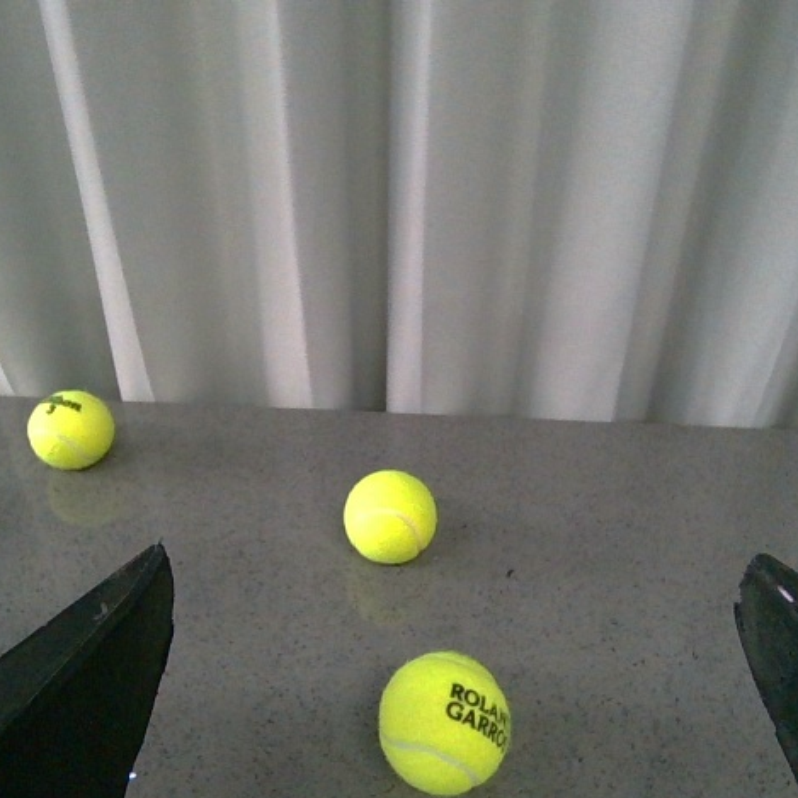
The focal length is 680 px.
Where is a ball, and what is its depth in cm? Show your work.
Location: (446, 723)
Edges: (380, 723), (509, 723)
Apparent size = 509 - 380 = 129 px
Actual size ≈ 6.4 cm
Depth = focal length · actual size / apparent size = 680 · 6.4 / 129 = 33.7 cm
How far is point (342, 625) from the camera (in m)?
0.45
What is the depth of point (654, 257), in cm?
62.8
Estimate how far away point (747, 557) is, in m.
0.52
